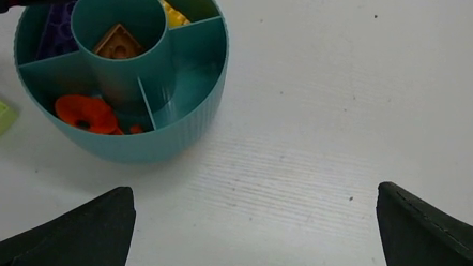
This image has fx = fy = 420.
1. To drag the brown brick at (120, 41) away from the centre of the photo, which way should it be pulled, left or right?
left
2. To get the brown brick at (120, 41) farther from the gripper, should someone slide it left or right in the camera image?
left
